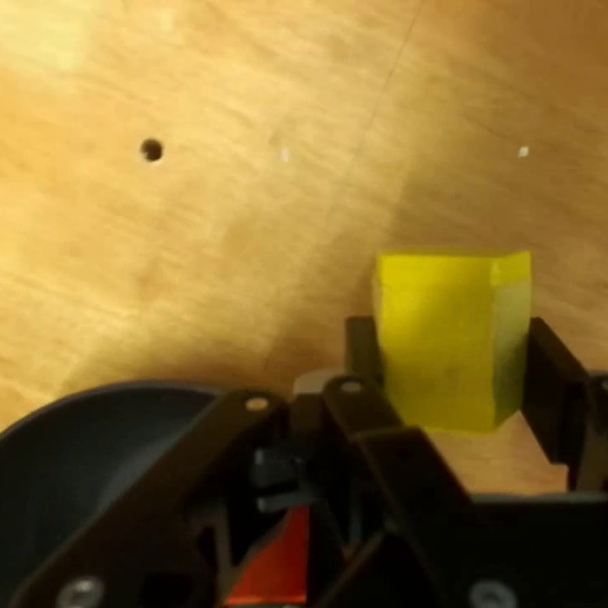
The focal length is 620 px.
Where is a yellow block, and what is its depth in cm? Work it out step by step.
Location: (445, 346)
Opposite edges: (452, 255), (453, 433)
Size in the image = sqrt((453 - 452)^2 + (433 - 255)^2) = 178 px
Actual size ≈ 4.4 cm
Depth = focal length * actual size / size in the image = 620 * 4.4 / 178 = 15.3 cm
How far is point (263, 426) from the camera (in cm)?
11.0
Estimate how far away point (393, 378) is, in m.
0.154
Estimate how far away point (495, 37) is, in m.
0.255
